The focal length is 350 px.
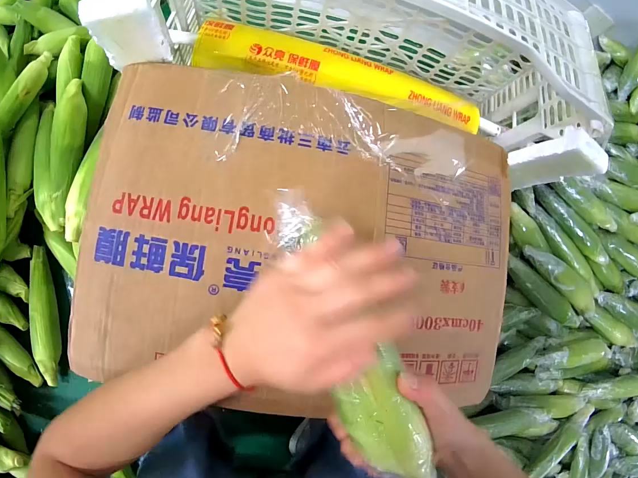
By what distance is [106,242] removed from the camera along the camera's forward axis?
0.935 feet

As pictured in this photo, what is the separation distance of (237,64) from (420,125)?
244 mm

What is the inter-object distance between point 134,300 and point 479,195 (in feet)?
1.311

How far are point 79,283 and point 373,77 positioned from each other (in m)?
0.430

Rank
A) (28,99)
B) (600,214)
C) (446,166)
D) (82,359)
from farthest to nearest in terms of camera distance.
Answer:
(600,214), (28,99), (446,166), (82,359)

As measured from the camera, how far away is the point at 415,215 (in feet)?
1.205

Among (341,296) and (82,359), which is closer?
(341,296)

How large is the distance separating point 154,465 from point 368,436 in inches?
8.51

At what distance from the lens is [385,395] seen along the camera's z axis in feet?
0.711

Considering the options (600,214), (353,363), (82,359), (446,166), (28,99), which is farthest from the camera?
(600,214)

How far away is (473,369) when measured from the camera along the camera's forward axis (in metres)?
0.371

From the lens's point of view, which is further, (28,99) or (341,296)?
(28,99)

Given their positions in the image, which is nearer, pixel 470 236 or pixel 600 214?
pixel 470 236

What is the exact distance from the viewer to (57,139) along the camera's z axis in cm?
41.8

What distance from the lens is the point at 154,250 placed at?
0.980 ft

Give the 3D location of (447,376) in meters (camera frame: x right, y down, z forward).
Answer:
(0.149, 0.159, 0.360)

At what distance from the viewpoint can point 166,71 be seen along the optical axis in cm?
31.8

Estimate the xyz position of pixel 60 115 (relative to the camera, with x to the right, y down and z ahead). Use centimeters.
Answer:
(-41.1, -19.3, 41.8)

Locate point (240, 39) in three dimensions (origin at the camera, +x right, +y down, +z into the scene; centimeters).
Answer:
(-10.1, -26.3, 39.7)

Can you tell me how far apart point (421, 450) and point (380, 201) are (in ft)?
0.792

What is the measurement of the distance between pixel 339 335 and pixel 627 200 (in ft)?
2.819

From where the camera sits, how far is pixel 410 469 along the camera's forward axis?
0.703ft

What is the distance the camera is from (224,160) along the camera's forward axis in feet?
1.070
